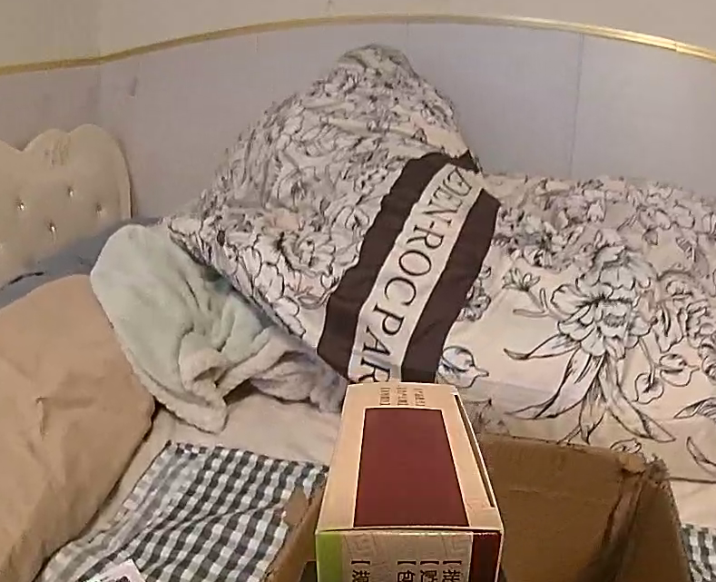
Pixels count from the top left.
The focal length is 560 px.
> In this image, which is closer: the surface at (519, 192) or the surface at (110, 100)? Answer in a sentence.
Comparing the surface at (519, 192) and the surface at (110, 100), the smaller distance from the camera belongs to the surface at (519, 192).
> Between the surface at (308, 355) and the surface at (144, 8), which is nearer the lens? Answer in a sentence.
Of the surface at (144, 8) and the surface at (308, 355), the one in front from the camera's view is the surface at (308, 355).
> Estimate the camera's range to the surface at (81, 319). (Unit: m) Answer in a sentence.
The surface at (81, 319) has a depth from the camera of 0.656 m.
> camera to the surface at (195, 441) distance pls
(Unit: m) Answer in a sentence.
In camera coordinates, the surface at (195, 441) has a depth of 0.636 m.
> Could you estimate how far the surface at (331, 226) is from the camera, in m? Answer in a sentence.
The surface at (331, 226) is at a depth of 0.664 m.
